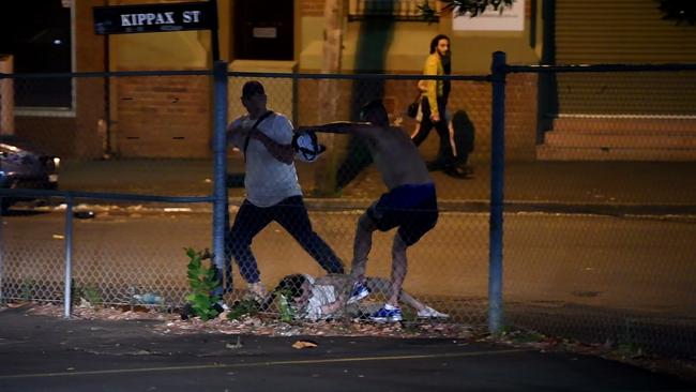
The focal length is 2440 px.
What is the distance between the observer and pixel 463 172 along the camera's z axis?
3275cm

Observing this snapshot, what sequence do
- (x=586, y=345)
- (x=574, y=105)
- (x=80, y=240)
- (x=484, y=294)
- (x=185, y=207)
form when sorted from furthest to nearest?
(x=574, y=105) > (x=185, y=207) > (x=80, y=240) > (x=484, y=294) > (x=586, y=345)

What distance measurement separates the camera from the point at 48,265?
2247 cm

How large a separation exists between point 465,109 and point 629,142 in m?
8.03

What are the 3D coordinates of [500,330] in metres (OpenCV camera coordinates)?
(1.02, 0.90, 16.34)

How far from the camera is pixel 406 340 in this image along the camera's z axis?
53.3 feet

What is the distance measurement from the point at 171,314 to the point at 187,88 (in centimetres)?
2101

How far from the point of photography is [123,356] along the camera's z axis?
609 inches

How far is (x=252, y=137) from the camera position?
17.7 m

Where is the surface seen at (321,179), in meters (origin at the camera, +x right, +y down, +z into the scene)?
(-0.34, -0.22, 31.92)

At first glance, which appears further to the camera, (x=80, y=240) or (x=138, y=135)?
(x=138, y=135)

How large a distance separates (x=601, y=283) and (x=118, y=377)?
25.0 feet

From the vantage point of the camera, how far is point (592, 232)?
87.8 feet

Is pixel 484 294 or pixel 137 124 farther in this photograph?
pixel 137 124

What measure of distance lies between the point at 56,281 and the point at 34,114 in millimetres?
18031

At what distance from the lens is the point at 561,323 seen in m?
17.5

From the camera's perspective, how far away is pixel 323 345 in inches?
627

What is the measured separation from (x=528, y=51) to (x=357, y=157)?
4422 millimetres

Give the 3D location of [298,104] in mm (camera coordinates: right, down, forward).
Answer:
(-752, -1382, 36906)

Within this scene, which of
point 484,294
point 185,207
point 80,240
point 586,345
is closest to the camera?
point 586,345

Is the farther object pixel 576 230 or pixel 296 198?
pixel 576 230

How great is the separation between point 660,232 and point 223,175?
10320 mm

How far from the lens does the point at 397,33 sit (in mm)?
38312
